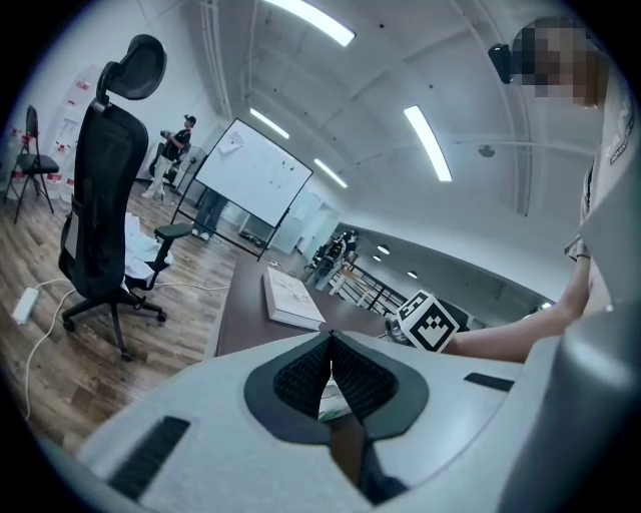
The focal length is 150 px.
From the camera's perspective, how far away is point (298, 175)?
176.4 centimetres

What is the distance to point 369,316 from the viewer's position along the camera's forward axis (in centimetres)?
95.3

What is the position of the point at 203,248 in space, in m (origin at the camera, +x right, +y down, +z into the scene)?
(-1.806, -0.110, 1.876)

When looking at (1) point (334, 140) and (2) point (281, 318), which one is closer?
(2) point (281, 318)

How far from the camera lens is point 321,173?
15.916 feet

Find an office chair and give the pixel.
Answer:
[101, 200]

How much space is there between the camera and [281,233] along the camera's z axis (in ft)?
16.386

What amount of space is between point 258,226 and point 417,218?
451.2cm

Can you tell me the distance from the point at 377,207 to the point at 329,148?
2.332 m

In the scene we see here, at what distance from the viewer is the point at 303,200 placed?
498.4 cm

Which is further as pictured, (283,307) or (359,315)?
(359,315)

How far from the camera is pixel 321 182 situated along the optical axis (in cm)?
497.4

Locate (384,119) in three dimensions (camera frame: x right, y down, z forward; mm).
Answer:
(1147, -2729, 2296)

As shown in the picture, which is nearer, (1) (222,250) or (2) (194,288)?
(2) (194,288)

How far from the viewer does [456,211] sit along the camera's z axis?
252.4 cm

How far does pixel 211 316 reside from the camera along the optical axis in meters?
1.053

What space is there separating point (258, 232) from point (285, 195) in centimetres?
327.6

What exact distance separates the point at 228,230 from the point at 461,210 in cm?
529.9
